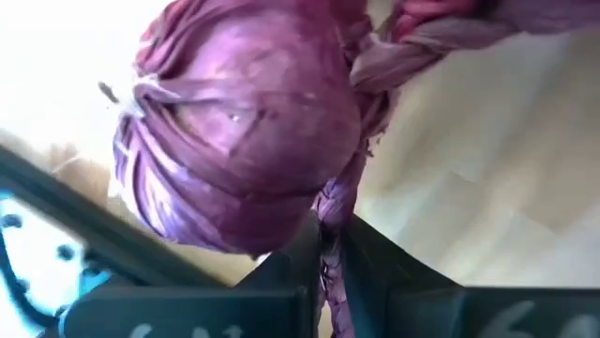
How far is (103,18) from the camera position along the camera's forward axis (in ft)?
0.34

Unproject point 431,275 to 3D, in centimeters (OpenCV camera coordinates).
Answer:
(2.6, 2.1, 6.2)

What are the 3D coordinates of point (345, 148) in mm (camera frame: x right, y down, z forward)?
(11, -6, 75)

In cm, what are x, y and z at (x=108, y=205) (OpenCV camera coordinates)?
(-8.9, 1.5, 13.8)

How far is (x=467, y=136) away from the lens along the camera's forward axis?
3.56 inches

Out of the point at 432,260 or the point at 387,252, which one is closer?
the point at 387,252

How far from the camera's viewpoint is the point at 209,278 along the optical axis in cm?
14.3

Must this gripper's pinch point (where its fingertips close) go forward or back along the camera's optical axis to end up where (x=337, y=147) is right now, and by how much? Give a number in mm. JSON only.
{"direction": "back", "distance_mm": 36}

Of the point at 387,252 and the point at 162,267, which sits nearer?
the point at 387,252

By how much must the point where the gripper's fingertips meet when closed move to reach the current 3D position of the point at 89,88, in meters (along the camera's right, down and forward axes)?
(-0.093, -0.051, 0.007)

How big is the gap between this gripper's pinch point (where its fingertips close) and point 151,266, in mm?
86

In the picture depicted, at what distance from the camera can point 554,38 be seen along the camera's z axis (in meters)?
0.08

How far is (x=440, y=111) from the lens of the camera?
0.09 metres

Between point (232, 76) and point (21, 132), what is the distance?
128 mm

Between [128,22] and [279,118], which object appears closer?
[279,118]

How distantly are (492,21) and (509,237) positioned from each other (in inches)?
2.62

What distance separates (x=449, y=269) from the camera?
0.358 ft

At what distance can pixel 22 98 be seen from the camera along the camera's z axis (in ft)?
0.42

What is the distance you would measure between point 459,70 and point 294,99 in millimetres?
50

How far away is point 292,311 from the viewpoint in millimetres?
35

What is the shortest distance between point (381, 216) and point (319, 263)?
0.156 ft

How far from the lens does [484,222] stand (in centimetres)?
9.9

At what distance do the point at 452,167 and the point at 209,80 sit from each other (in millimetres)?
76

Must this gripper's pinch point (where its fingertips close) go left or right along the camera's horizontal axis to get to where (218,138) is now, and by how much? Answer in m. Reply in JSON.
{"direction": "left", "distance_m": 0.029}

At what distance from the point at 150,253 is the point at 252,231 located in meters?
0.08
